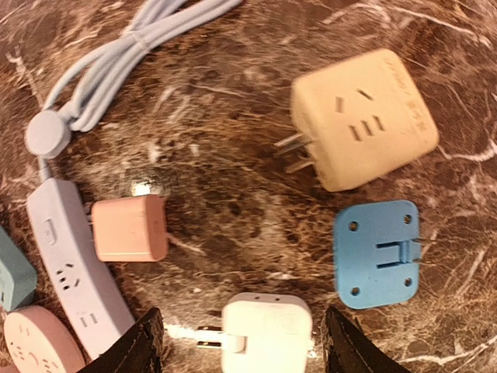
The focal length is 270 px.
Prompt: Is the pink cube adapter at column 128, row 224 found to the left or right of the blue plug block at column 377, row 248 in this wrist-cam image?
Response: Left

Prompt: Would the fingertips stop short of the pink cube adapter at column 128, row 224 with the gripper advancing 3 in? Answer yes or no.
Response: No

